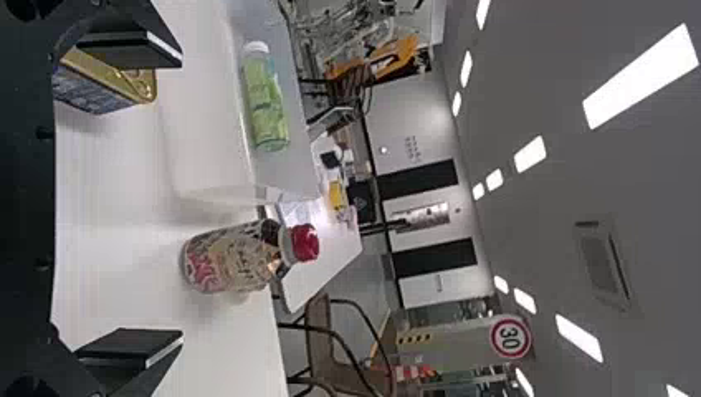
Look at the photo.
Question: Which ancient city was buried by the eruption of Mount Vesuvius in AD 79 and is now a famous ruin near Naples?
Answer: Pompeii

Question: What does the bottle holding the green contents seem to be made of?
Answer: It seems to be made of clear plastic.

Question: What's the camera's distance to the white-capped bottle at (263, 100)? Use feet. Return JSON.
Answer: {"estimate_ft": 1.9}

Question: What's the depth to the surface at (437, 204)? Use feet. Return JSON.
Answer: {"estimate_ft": 27.5}

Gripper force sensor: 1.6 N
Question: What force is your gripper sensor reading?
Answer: The gripper force sensor is reading 1.6 N.

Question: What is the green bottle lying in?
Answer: The green bottle is in a white tray or bin.

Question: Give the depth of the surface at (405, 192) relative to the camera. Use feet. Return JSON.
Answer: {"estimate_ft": 27.6}

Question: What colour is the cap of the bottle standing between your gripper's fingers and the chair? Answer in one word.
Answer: Red

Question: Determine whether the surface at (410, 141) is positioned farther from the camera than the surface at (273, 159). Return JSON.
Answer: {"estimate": true}

